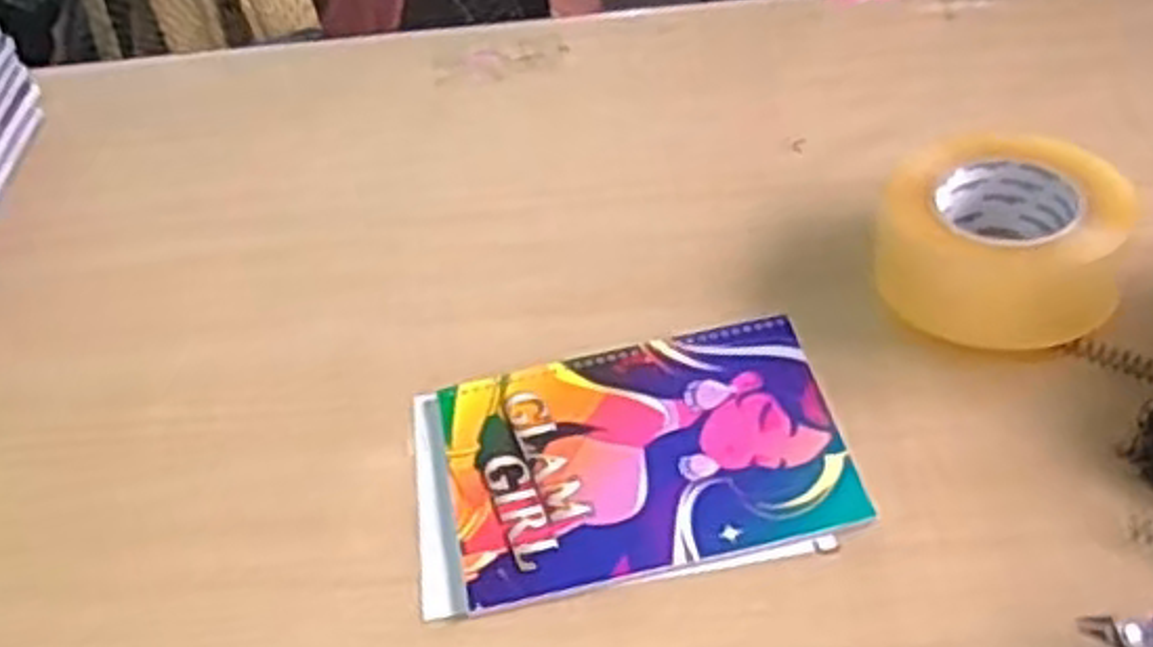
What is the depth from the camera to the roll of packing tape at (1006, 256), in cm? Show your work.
Edges: (874, 223), (1137, 223)
Actual size parallel to the image plane ≈ 14.2 cm
Apparent size = 1137 − 874 = 263 px
Focal length ≈ 1190 px
Depth = focal length × actual size / apparent size = 1190 × 14.2 / 263 = 64.3 cm
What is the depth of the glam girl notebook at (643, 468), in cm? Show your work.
Edges: (418, 526), (849, 448)
Actual size parallel to the image plane ≈ 22.1 cm
Apparent size = √((849 − 418)² + (526 − 448)²) = 438 px
Depth = focal length × actual size / apparent size = 1190 × 22.1 / 438 = 60.0 cm
